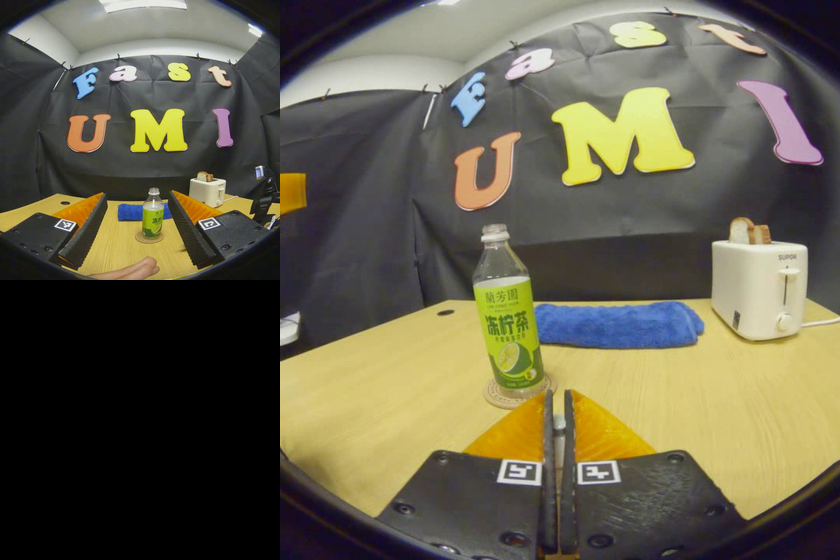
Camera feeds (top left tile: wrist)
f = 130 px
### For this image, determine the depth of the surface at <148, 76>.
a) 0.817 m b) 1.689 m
a

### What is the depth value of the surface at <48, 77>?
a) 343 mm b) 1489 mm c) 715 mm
c

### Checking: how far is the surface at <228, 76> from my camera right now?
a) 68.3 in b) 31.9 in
b

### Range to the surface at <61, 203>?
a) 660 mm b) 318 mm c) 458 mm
c

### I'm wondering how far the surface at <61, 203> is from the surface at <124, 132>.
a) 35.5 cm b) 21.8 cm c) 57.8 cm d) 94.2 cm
c

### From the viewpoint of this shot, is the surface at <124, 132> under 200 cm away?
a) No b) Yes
b

